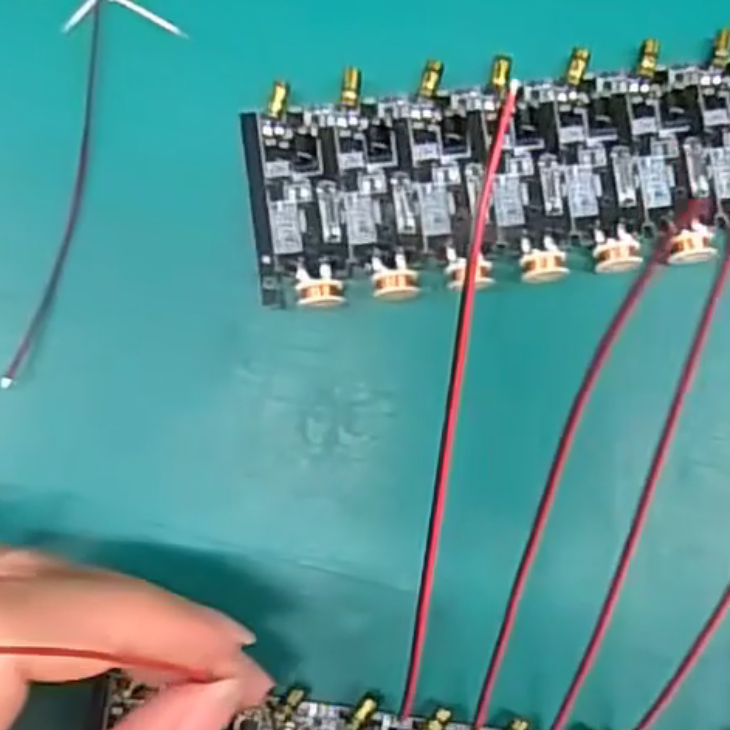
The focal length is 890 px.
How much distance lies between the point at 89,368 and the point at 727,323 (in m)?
0.138

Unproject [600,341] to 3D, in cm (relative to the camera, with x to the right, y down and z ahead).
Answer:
(5.1, -0.5, 18.8)

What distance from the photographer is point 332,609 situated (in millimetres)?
195

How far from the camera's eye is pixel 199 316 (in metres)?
0.200

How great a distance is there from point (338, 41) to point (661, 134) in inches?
2.84

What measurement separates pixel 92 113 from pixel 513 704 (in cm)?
15.6

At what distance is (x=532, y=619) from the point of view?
7.42 inches

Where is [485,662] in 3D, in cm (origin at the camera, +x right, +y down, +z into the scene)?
(2.6, 6.5, 18.8)

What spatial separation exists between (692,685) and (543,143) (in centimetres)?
12.2

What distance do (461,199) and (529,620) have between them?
9.2 centimetres

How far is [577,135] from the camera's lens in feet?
0.631

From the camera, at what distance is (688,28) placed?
0.645 feet

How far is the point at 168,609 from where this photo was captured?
0.144m

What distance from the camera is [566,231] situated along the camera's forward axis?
0.621ft

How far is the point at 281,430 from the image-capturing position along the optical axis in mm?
198

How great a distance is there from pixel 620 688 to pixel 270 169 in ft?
0.442

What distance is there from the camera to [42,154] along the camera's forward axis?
203mm

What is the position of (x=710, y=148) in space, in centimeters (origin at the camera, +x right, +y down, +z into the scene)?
(7.5, -4.7, 19.0)
